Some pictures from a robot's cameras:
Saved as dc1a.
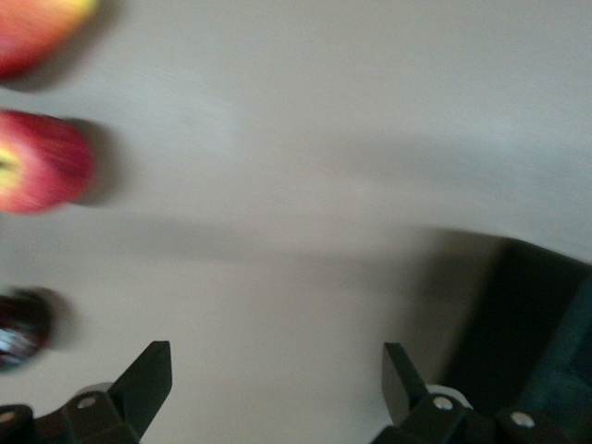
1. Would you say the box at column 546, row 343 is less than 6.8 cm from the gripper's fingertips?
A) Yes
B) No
B
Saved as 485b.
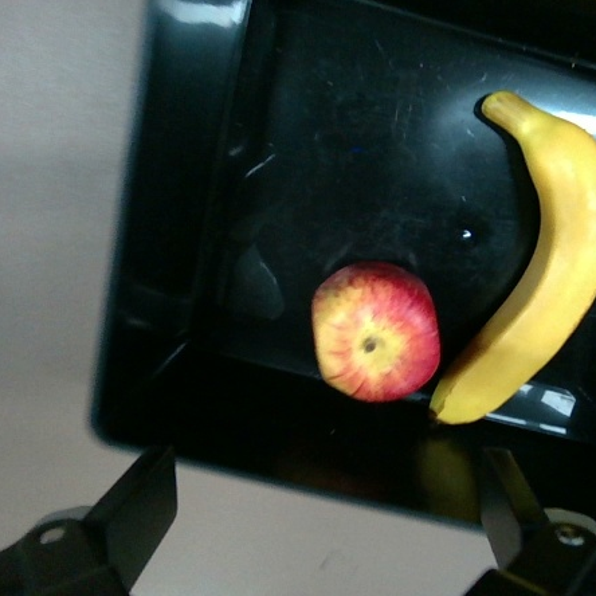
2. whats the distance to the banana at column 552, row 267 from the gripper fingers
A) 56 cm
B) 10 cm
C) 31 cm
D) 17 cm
D
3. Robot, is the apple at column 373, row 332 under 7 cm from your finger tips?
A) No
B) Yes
A
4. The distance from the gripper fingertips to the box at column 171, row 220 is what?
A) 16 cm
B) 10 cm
A
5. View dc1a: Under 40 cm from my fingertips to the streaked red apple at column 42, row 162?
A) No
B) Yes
B
